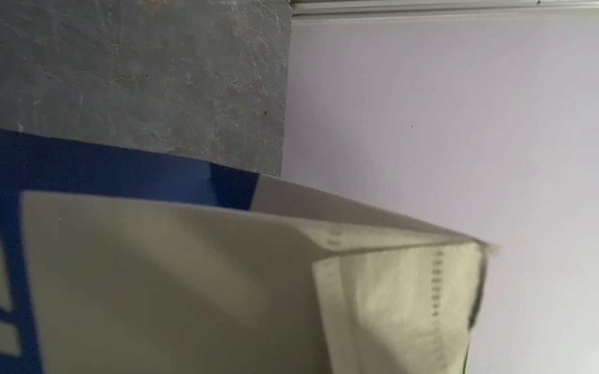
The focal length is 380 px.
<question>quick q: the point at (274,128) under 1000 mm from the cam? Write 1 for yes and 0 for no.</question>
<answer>1</answer>
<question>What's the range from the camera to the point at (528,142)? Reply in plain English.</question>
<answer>Somewhere near 521 mm.</answer>
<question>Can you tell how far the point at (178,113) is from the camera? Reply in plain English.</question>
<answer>Somewhere near 400 mm.</answer>
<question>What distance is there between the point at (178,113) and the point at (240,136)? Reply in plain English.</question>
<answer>That's roughly 104 mm.</answer>
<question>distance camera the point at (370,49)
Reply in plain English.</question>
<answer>Depth: 631 mm.</answer>
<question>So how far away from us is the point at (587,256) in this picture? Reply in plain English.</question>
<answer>The camera is 472 mm from the point at (587,256).</answer>
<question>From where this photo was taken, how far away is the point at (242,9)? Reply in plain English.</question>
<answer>Roughly 501 mm.</answer>
